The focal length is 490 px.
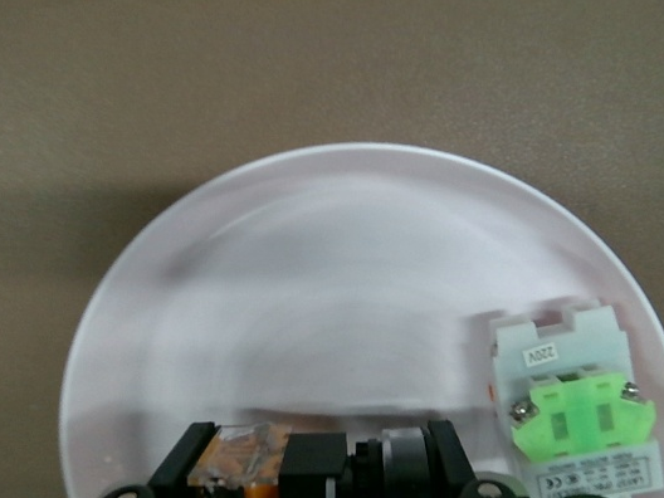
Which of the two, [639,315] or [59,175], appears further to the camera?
[59,175]

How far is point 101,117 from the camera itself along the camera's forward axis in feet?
0.51

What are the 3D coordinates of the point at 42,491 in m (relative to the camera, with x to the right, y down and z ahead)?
(-0.103, 0.086, 0.173)

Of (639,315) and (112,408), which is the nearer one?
(639,315)

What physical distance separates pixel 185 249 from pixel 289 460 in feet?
0.22

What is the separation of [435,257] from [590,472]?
7.1 cm

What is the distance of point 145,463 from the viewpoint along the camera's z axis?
159 millimetres

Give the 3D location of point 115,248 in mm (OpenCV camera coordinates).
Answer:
(-70, 0, 160)

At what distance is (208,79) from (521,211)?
101 millimetres

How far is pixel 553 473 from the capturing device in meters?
0.12

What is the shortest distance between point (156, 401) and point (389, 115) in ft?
0.38

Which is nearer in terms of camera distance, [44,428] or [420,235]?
[420,235]

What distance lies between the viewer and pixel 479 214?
13.8 centimetres

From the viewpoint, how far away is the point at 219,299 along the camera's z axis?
15.3 cm

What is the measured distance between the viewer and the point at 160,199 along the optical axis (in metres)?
0.16

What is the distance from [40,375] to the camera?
6.61 inches

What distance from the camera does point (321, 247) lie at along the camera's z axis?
148mm

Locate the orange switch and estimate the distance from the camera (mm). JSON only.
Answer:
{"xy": [272, 494], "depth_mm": 119}
